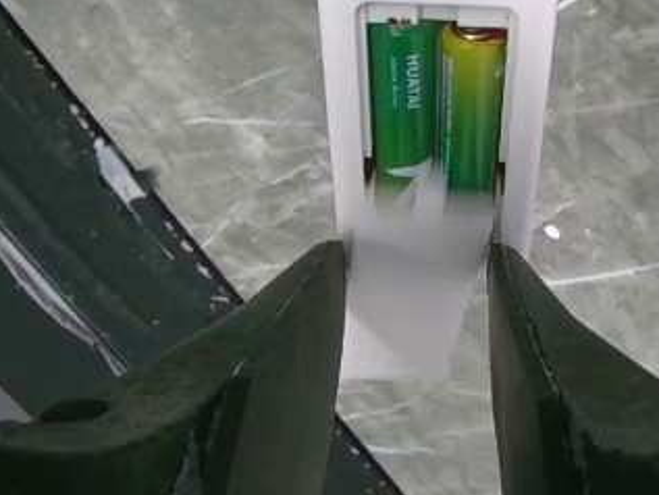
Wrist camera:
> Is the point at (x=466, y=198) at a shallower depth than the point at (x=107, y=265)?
Yes
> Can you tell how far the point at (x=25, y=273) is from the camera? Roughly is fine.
Approximately 15 inches
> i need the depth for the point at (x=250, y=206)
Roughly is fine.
Approximately 14 inches
